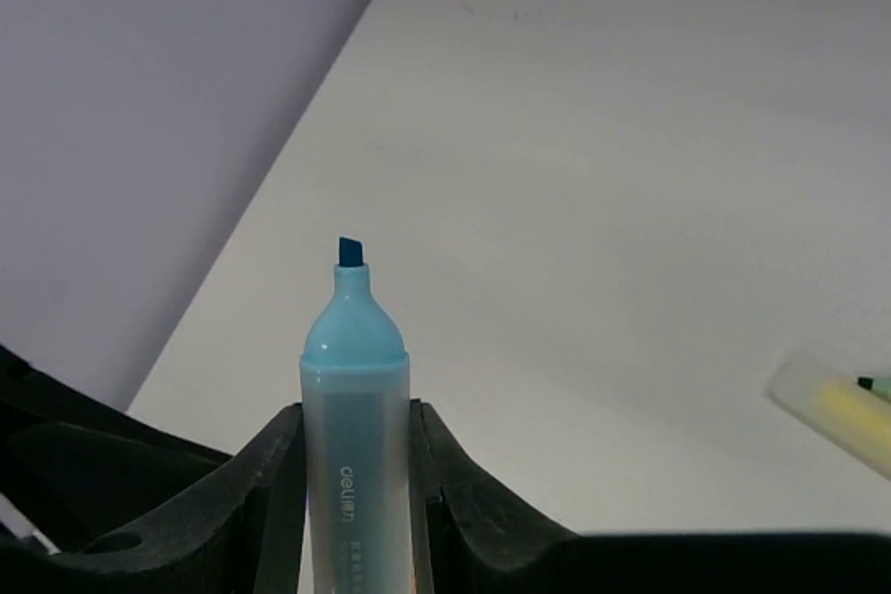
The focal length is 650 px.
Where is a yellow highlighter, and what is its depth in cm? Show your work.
Pixel: (823, 397)
Edge pixels: (830, 440), (864, 390)
Apparent size = √((864 - 830)² + (440 - 390)²) = 60 px
Physical size ≈ 2.6 cm
Depth = focal length · physical size / apparent size = 650 · 2.6 / 60 = 28.2 cm
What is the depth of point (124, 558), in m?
0.066
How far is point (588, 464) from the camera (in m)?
0.343
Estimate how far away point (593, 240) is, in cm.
38.7
